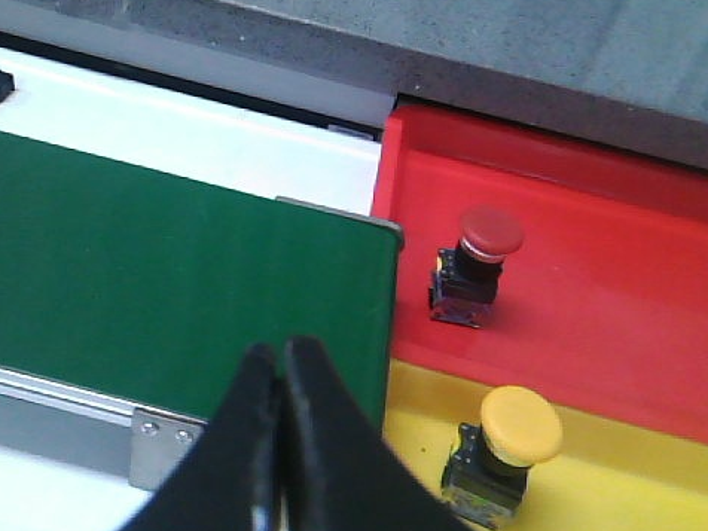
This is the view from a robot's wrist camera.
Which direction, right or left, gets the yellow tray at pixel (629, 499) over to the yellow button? Left
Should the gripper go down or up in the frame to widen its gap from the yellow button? Up
